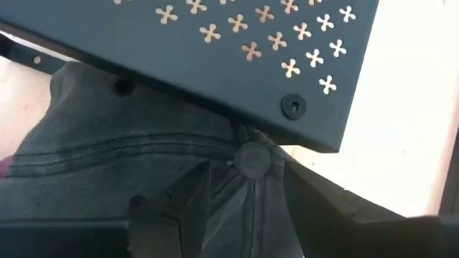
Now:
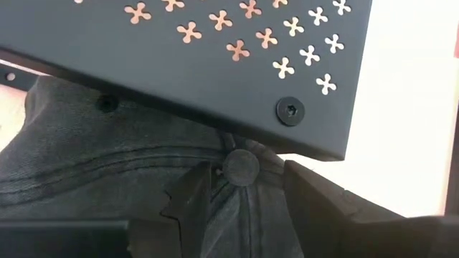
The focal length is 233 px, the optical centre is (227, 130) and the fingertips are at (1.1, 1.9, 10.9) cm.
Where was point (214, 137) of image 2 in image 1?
[227, 128]
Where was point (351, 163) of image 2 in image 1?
[346, 153]
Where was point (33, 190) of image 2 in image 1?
[57, 164]
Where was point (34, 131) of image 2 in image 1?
[59, 111]
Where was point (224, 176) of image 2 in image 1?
[235, 167]
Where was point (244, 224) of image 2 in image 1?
[248, 213]
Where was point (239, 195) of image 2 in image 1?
[247, 186]
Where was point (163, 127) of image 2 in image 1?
[177, 115]
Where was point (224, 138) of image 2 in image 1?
[238, 130]
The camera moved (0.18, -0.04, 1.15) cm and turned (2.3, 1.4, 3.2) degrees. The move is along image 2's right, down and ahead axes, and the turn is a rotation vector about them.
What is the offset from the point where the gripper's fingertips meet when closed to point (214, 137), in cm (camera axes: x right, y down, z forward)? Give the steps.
In image 1: (227, 128)
Lens distortion: small
Corrected for the turn = (227, 128) rotated by (-2.3, -1.4, -3.2) degrees = (221, 138)
Disparity in x = 221 − 214 = 7 px, too small to triangulate
Depth by eye ≈ 12.2 cm
Right of the camera = (x − centre x) × depth / focal length = (214 − 227) × 12.2 / 233 = -0.7 cm
Down from the camera = (y − centre y) × depth / focal length = (137 − 130) × 12.2 / 233 = 0.4 cm
From the fingertips = (right, down, depth) − fingertips = (-0.7, 0.4, 12.2) − (1.1, 1.9, 10.9) = (-1.8, -1.5, 1.3) cm
Between the fingers? no
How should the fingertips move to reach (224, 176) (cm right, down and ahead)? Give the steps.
In image 1: (235, 167)
Lens distortion: small
Corrected for the turn = (235, 167) rotated by (-2.3, -1.4, -3.2) degrees = (232, 176)
Disparity in x = 232 − 224 = 8 px, too small to triangulate
Depth by eye ≈ 12.0 cm
Right of the camera = (x − centre x) × depth / focal length = (224 − 227) × 12.0 / 233 = -0.2 cm
Down from the camera = (y − centre y) × depth / focal length = (176 − 130) × 12.0 / 233 = 2.4 cm
From the fingertips = (right, down, depth) − fingertips = (-0.2, 2.4, 12.0) − (1.1, 1.9, 10.9) = (-1.3, 0.5, 1.1) cm
Between the fingers? maybe
